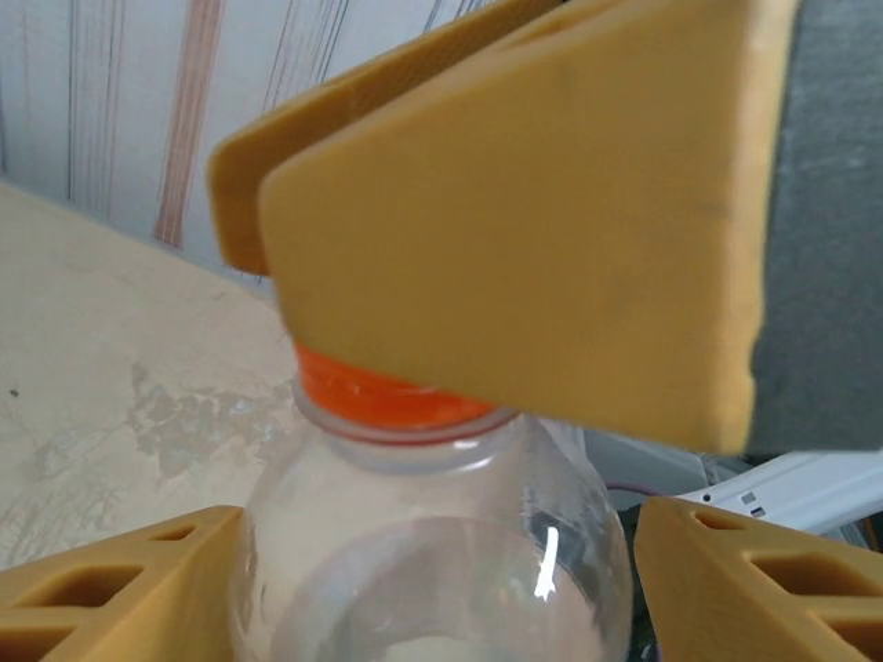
**Question:** Is the bottle inside 6.2 cm of the manipulator's finger tips? Return a boolean.
**Answer:** True

